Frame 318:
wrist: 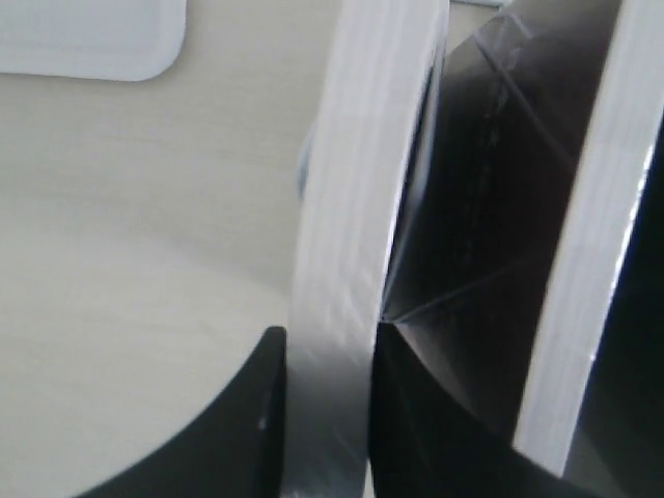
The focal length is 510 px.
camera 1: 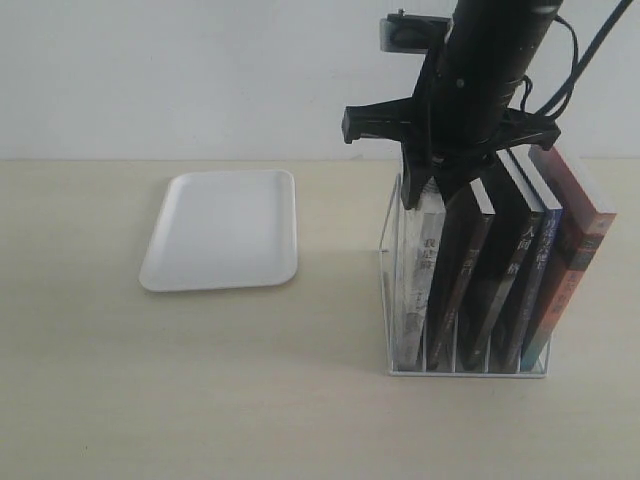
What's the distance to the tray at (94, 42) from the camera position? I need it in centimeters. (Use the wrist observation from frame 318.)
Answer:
31.0 cm
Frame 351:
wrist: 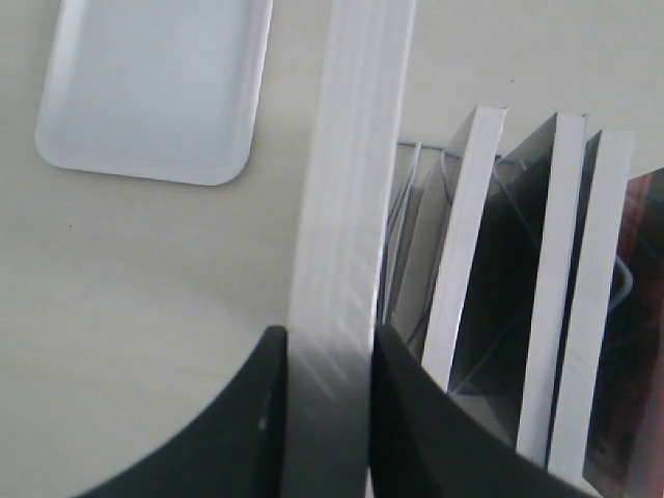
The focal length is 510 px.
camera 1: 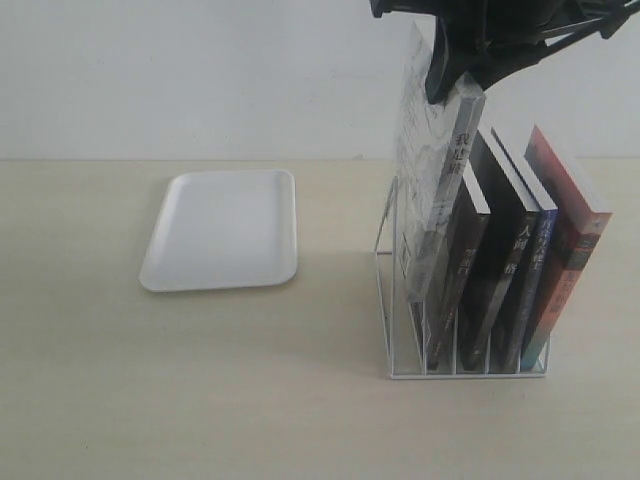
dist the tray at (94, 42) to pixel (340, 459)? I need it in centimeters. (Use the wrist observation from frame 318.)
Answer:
30.3 cm
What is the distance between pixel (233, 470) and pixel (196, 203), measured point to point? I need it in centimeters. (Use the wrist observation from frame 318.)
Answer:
26.8 cm
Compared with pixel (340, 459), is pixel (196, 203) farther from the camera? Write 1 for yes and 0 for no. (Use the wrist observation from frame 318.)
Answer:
1
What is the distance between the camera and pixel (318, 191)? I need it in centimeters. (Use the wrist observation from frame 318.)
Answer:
8.6 cm
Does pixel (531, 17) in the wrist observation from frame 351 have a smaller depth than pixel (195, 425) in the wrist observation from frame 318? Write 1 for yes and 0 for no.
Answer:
0
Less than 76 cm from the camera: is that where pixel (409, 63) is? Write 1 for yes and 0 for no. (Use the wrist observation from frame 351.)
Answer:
1
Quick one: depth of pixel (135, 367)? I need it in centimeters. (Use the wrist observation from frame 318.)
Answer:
33.8 cm
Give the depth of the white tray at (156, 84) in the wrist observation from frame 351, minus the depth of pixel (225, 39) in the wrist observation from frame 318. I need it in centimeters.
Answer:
15.5 cm
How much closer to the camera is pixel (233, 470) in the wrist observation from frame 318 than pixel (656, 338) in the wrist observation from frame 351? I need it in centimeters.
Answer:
14.2 cm
